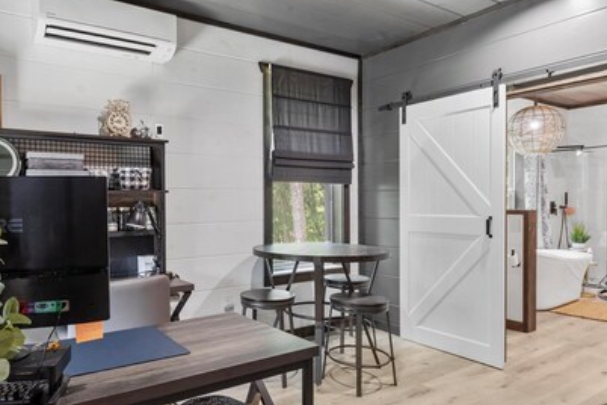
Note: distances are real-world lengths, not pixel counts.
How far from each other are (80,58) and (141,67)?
44cm

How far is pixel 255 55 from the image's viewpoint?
4.01 meters

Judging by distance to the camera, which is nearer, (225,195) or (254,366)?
(254,366)

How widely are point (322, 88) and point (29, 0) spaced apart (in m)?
2.55

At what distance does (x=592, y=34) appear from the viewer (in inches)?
130

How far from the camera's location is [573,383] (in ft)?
11.2

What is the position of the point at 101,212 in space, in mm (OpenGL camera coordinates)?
(-522, -24, -1111)

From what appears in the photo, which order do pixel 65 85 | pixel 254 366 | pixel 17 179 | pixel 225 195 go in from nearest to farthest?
pixel 17 179 < pixel 254 366 < pixel 65 85 < pixel 225 195

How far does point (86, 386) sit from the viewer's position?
1092 millimetres

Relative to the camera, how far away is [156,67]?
3406mm

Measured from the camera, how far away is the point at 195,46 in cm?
362

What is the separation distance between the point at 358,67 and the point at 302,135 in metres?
1.06

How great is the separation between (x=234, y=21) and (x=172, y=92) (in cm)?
83

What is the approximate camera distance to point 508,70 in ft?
12.2

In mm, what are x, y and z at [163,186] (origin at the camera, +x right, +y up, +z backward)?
(-1007, 115, -3152)

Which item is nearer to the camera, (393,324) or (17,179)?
(17,179)

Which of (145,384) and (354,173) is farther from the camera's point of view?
(354,173)

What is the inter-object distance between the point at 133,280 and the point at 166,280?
0.16m

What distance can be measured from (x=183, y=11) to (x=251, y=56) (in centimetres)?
71

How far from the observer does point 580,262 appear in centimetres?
585

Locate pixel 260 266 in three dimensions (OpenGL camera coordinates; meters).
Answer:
(-0.39, -0.56, -3.95)

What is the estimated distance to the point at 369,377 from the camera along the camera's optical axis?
3.37 metres

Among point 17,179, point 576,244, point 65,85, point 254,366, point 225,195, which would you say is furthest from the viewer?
point 576,244
